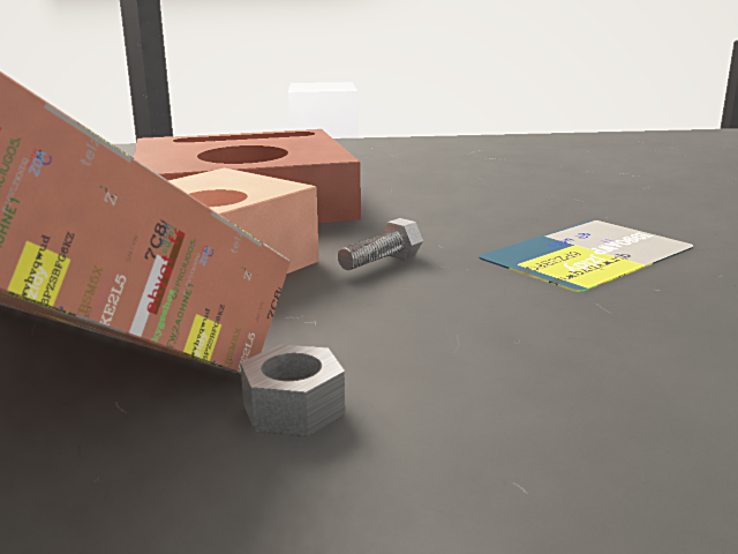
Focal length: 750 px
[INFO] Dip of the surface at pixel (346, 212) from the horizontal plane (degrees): 90 deg
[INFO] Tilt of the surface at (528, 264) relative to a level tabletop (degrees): 0 deg
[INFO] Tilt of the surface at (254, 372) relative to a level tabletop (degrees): 0 deg
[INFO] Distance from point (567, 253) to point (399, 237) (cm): 7.5 cm
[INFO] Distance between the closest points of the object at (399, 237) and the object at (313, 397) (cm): 9.0 cm
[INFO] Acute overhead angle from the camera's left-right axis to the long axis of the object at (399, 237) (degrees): 48 deg
